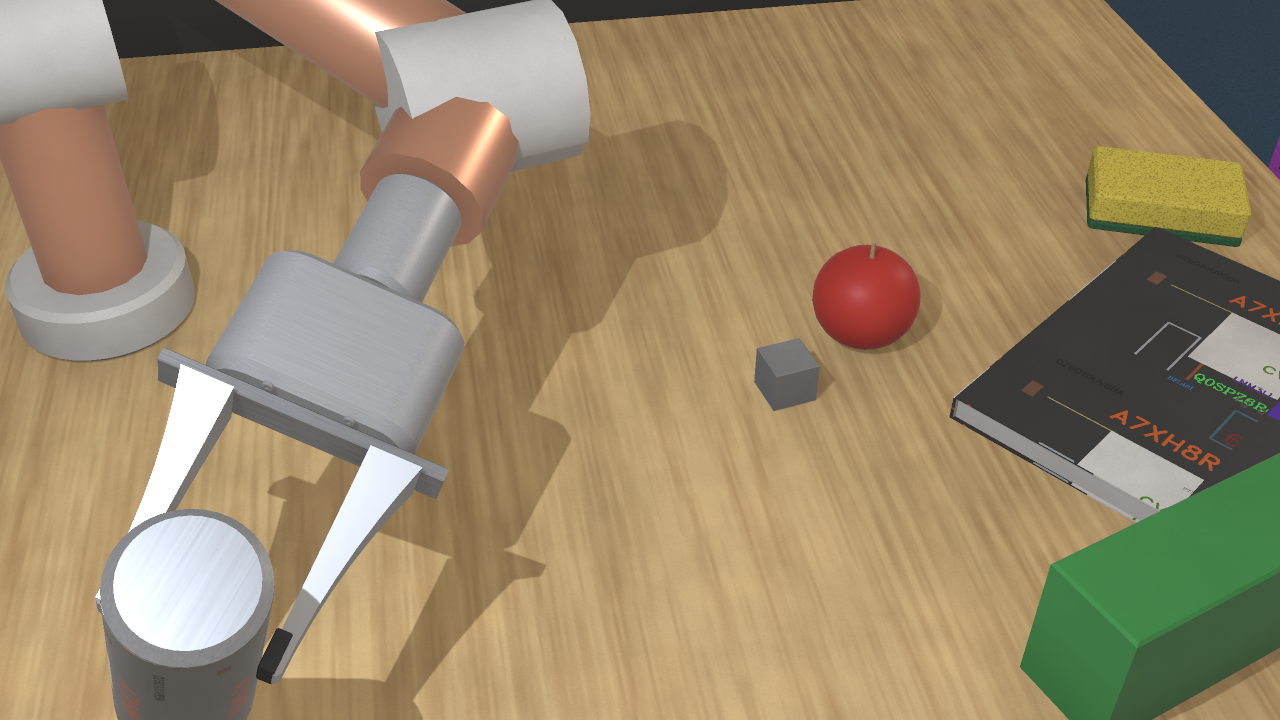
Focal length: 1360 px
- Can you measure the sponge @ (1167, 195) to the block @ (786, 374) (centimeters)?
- A string stretched from the sponge @ (1167, 195) to the block @ (786, 374) would measure 31.0 cm.
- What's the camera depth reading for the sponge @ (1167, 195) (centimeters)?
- The sponge @ (1167, 195) sits 86.8 cm from the camera.
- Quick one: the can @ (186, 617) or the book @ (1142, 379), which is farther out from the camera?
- Of the two, the book @ (1142, 379) and the can @ (186, 617), the farther is the book.
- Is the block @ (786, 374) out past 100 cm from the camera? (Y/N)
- N
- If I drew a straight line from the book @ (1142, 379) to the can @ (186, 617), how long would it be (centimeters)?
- As the crow flies, the book @ (1142, 379) to the can @ (186, 617) is 53.4 cm.
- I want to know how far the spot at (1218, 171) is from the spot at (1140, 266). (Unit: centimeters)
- The spot at (1140, 266) lies at a distance from the spot at (1218, 171) of about 11.6 cm.
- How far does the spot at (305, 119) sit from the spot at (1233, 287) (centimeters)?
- The distance of the spot at (1233, 287) from the spot at (305, 119) is about 63.7 cm.
